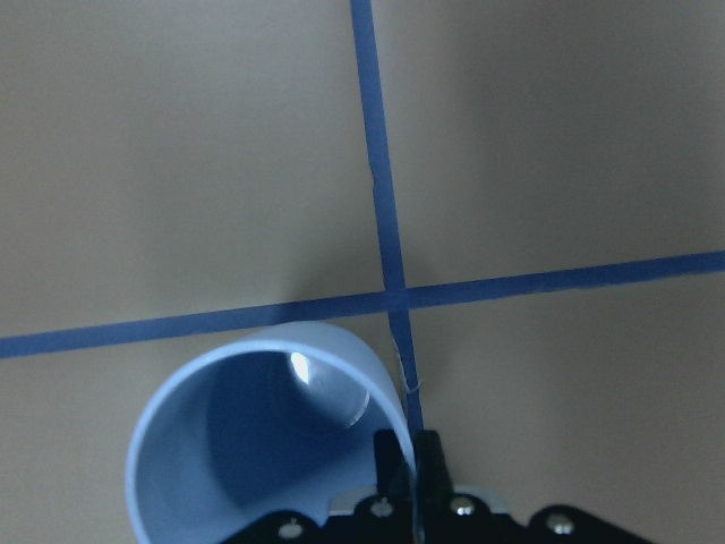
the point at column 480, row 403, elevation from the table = 0.0 cm
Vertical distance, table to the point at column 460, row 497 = 12.6 cm
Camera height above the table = 25.3 cm
